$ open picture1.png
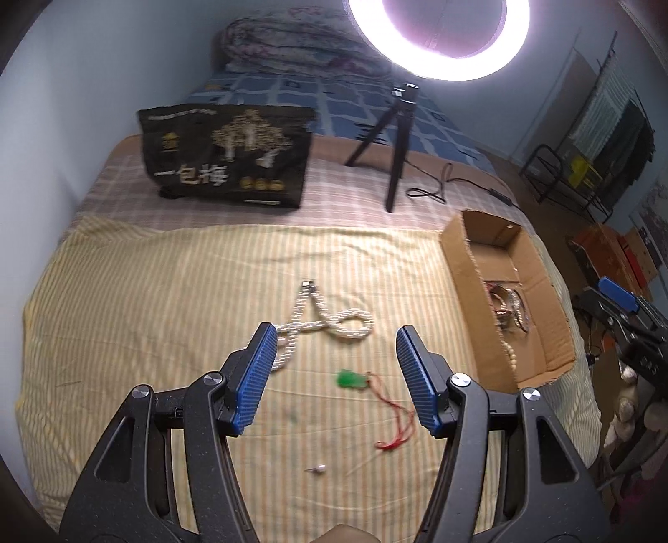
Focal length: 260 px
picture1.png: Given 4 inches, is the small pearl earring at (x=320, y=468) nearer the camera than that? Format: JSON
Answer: {"answer": false}
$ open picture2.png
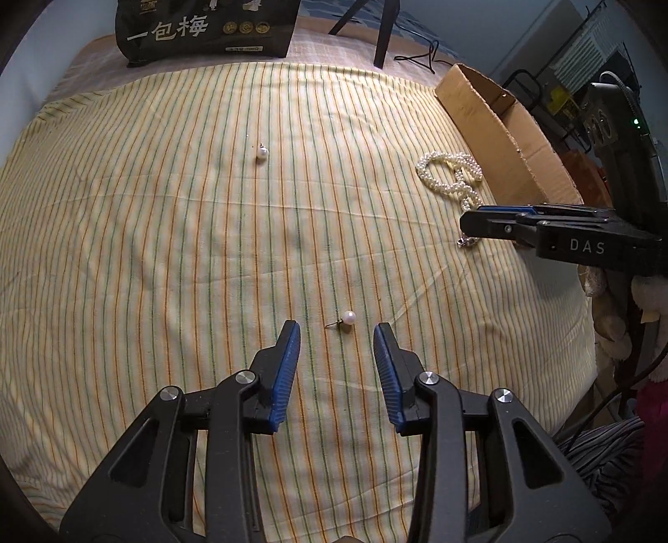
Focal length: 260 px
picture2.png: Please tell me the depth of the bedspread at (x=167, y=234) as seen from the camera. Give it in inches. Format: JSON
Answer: {"answer_in": 5.4}
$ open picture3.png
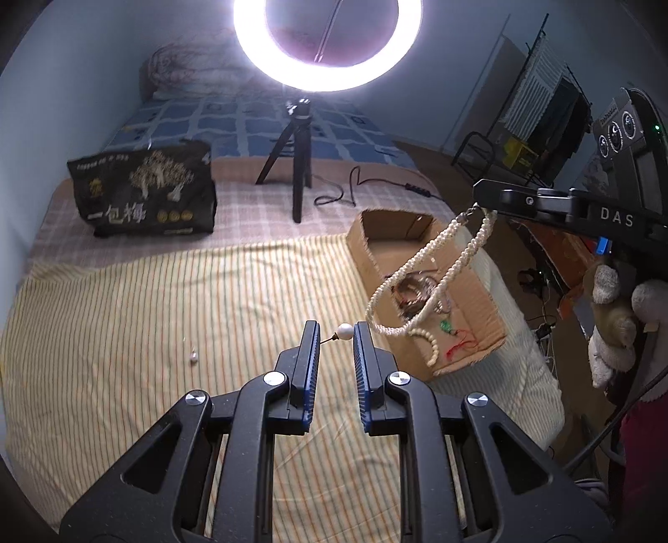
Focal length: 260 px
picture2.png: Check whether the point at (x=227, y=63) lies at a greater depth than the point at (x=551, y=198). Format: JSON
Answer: {"answer": false}
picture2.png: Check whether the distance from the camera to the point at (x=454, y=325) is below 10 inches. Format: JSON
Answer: {"answer": true}
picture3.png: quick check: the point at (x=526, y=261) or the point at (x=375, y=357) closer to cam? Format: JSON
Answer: {"answer": "point at (x=375, y=357)"}
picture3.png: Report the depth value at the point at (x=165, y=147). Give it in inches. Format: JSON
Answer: {"answer_in": 9.6}
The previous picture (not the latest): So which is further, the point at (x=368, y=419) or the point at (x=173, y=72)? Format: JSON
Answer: {"answer": "point at (x=173, y=72)"}
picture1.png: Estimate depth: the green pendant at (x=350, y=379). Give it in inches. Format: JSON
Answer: {"answer_in": 9.3}
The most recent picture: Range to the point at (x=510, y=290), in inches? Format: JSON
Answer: {"answer_in": 40.9}
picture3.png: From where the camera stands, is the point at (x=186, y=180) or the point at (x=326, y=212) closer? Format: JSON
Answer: {"answer": "point at (x=186, y=180)"}
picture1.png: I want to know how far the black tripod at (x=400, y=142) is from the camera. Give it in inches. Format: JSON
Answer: {"answer_in": 13.7}
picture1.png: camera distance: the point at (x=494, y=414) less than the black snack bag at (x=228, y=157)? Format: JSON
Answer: {"answer": true}
